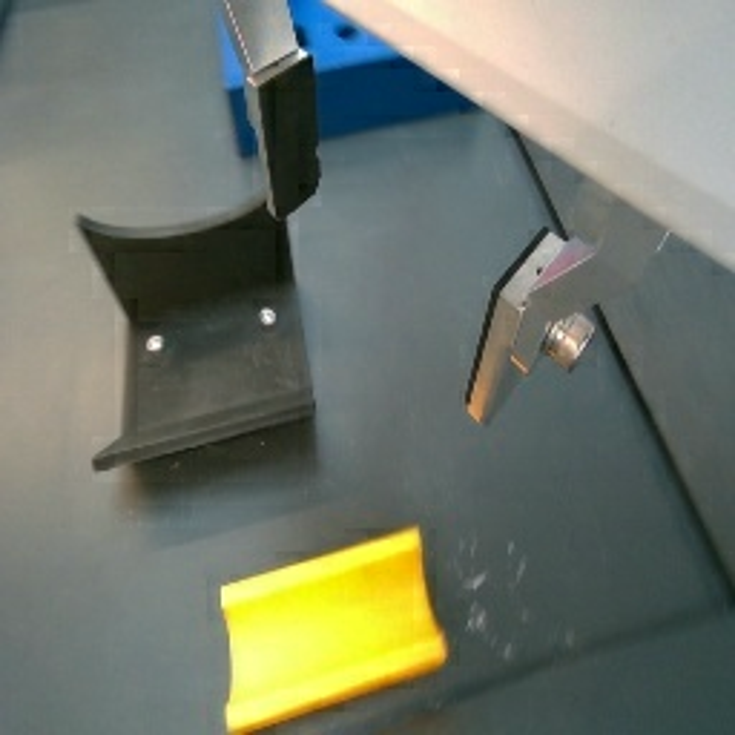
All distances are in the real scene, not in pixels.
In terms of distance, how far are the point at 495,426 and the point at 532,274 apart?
0.179 m

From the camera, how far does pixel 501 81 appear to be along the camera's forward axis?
7.3 cm

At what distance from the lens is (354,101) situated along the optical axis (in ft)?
1.261

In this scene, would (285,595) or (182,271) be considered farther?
(182,271)

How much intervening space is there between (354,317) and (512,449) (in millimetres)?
124

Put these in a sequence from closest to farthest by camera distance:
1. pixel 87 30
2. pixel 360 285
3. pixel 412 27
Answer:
pixel 412 27
pixel 360 285
pixel 87 30

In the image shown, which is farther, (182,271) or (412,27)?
(182,271)

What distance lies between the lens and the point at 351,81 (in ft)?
1.222

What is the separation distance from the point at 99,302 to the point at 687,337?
39.2cm

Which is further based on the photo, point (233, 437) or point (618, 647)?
point (233, 437)

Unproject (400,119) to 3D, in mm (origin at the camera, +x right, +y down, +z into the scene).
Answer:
(37, -170, 406)

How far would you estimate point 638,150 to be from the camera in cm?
6.4

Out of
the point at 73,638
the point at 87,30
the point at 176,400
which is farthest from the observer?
the point at 87,30

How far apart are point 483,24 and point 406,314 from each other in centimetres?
24.7

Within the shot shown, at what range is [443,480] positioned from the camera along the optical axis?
26.6 centimetres

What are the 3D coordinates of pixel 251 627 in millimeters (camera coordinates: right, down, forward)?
(-52, 95, 217)

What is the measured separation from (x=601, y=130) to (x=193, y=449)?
10.25 inches

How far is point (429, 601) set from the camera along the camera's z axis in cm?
22.6

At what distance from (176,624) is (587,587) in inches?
8.67

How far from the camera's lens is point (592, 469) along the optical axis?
10.53 inches

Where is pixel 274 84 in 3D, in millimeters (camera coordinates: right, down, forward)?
(-27, -67, 140)

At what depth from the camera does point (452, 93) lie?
403mm

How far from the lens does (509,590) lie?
0.240 meters
